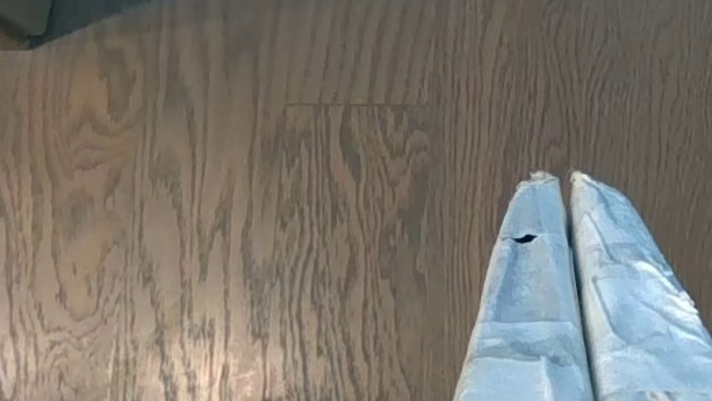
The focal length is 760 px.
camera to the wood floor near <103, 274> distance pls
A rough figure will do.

about 70 cm

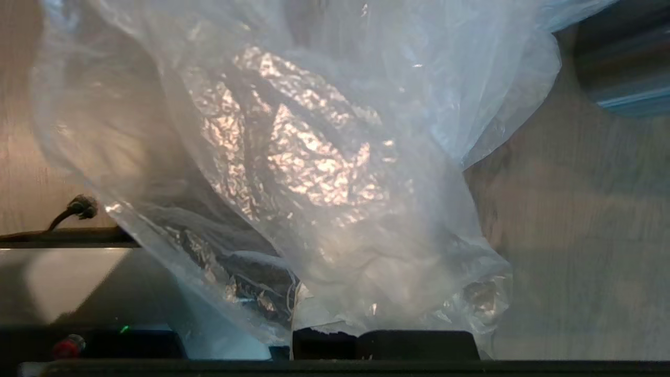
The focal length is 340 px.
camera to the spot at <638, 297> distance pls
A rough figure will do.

about 61 cm

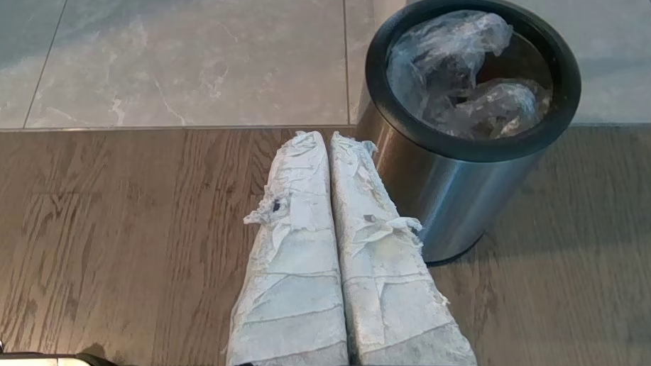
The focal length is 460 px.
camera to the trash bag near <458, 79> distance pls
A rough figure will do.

about 51 cm

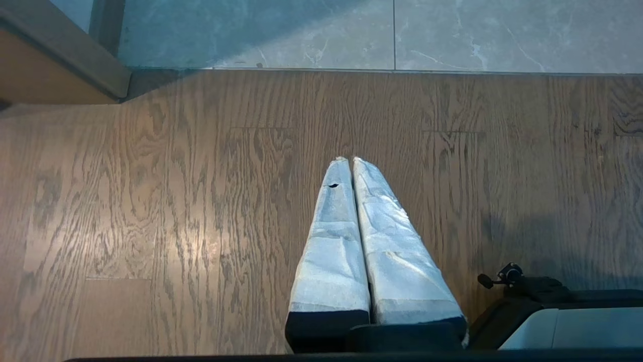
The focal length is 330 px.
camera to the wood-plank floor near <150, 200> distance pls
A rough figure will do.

about 65 cm

